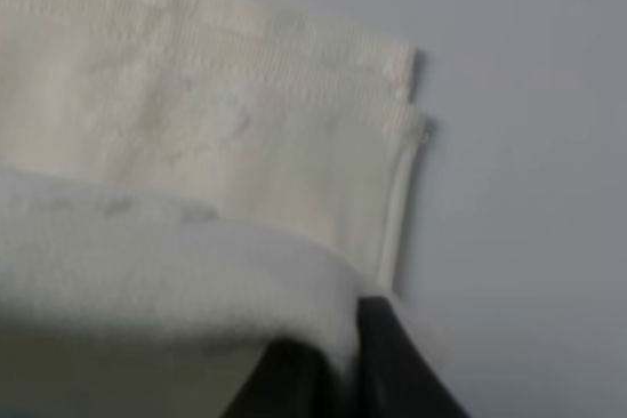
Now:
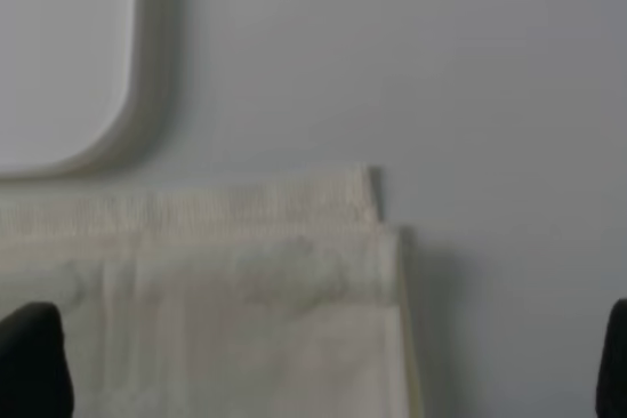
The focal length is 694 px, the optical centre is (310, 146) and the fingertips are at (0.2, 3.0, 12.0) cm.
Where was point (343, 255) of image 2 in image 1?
[367, 119]
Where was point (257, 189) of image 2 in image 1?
[296, 19]
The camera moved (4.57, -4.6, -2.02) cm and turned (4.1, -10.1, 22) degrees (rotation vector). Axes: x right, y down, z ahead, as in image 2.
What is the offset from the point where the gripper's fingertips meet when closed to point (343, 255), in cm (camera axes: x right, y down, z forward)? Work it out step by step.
Match in image 1: (367, 119)
Lens distortion: small
With the camera's turn undone = (367, 119) rotated by (-4.1, 10.1, -22) degrees = (485, 124)
Disparity in x = 485 - 343 = 142 px
Pixels from centre = 485 - 310 = 175 px
Depth = (focal length × move right - pixels from centre × move ahead) / disparity = (694 × 4.57 - 175 × (-2.02)) / 142 = (3171.58 - (-353.5)) / 142 = 3525.08 / 142 = 24.8 cm
Right of the camera = (x - centre x) × depth / focal length = (343 - 310) × 24.8 / 694 = 1.2 cm
Down from the camera = (y - centre y) × depth / focal length = (255 - 146) × 24.8 / 694 = 3.9 cm
Offset = (right, down, depth) - fingertips = (1.2, 3.9, 24.8) - (0.2, 3.0, 12.0) = (1.0, 0.9, 12.8) cm
Between the fingers? no
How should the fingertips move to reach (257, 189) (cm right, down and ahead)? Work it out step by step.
Match in image 1: (296, 19)
Lens distortion: small
With the camera's turn undone = (296, 19) rotated by (-4.1, 10.1, -22) degrees = (378, 59)
Disparity in y = 59 - 189 = -130 px
Pixels from centre = 59 - 146 = -87 px
Depth = (focal length × move down - pixels from centre × move ahead) / disparity = (694 × (-4.6) - (-87) × (-2.02)) / (-130) = (-3192.4 - 175.74) / (-130) = -3368.14 / (-130) = 25.9 cm
Right of the camera = (x - centre x) × depth / focal length = (257 - 310) × 25.9 / 694 = -2.0 cm
Down from the camera = (y - centre y) × depth / focal length = (189 - 146) × 25.9 / 694 = 1.6 cm
Offset = (right, down, depth) - fingertips = (-2.0, 1.6, 25.9) - (0.2, 3.0, 12.0) = (-2.2, -1.4, 13.9) cm
Between the fingers? no
